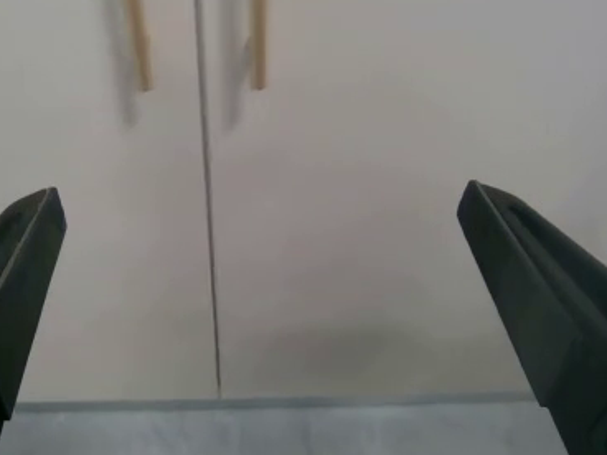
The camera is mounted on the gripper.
Where along the depth axis is the double doors at (358,172), counting from the camera?
Options: 100.8 cm | 9.8 cm | 21.3 cm | 46.3 cm
Answer:
46.3 cm
What's the depth to the spot at pixel (193,238)?
Options: 27.6 cm | 49.3 cm
Answer:
49.3 cm
How far into the scene is the spot at pixel (452,417), counting from the camera?
Options: 157.1 cm | 46.3 cm | 85.3 cm | 289.3 cm
Answer:
85.3 cm
